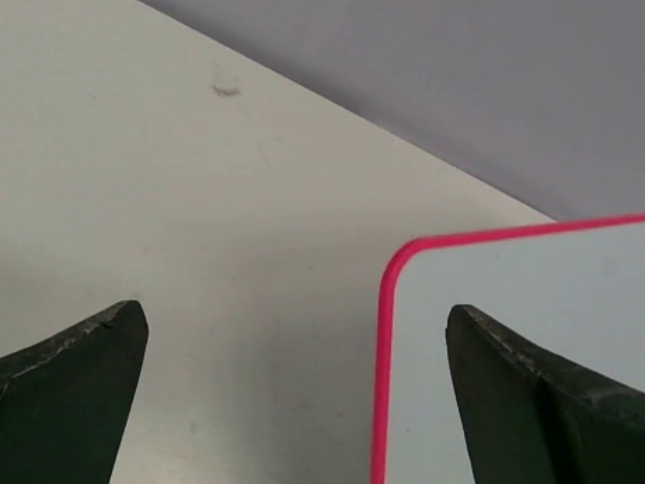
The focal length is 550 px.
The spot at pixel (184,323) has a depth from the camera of 15.1 inches.
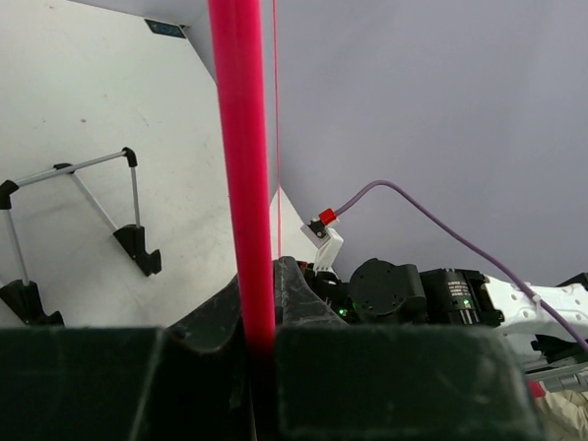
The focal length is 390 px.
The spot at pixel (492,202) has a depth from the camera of 30.5 inches.
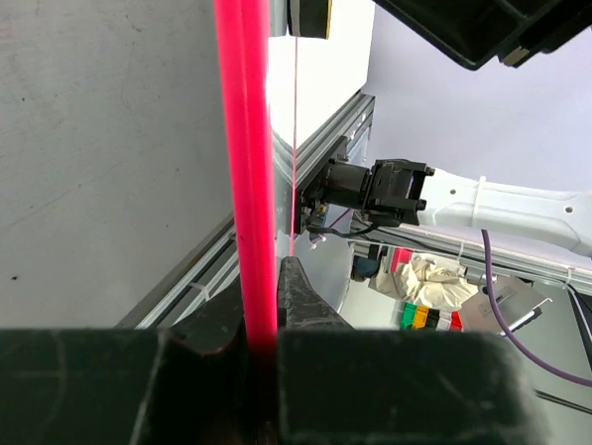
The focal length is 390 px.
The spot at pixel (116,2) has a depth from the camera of 7.0 inches.
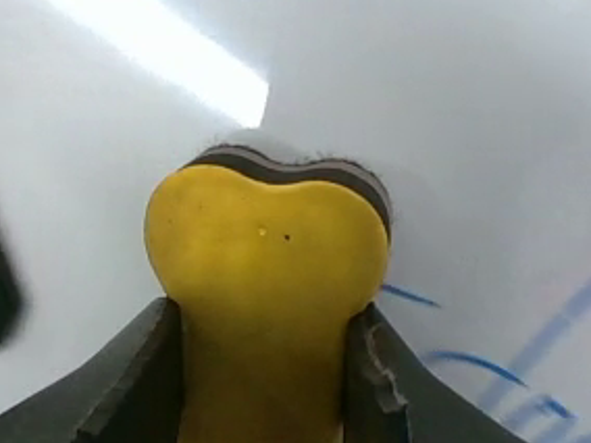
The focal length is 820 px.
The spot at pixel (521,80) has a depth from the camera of 5.8 inches.
